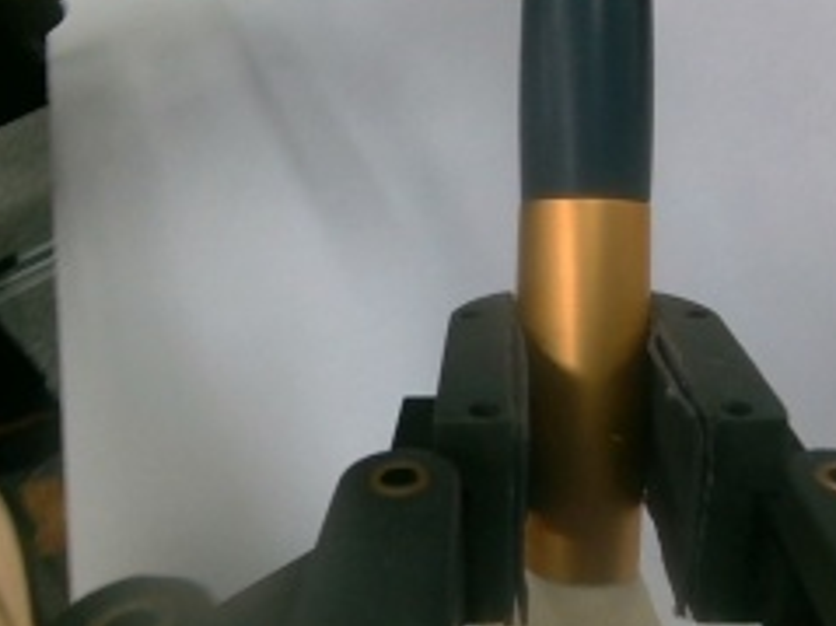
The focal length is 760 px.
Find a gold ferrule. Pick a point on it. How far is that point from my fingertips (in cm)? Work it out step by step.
Where the fingertips would meet: at (569, 354), depth ≈ 11.2 cm
Gold ferrule: at (585, 236), depth ≈ 7.9 cm
Ahead = object depth - fingertip depth = 7.9 - 11.2 = -3.3 cm
Right of the fingertips ≈ -0.1 cm
Down from the fingertips ≈ -1.4 cm
Straight-line distance = √(ahead² + right² + down²) = √((-3.3)² + (-0.1)² + (-1.4)²) = 3.6 cm
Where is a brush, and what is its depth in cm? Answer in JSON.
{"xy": [578, 5], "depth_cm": 7.9}
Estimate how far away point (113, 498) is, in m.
0.220
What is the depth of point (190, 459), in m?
0.222
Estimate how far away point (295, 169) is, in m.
0.284
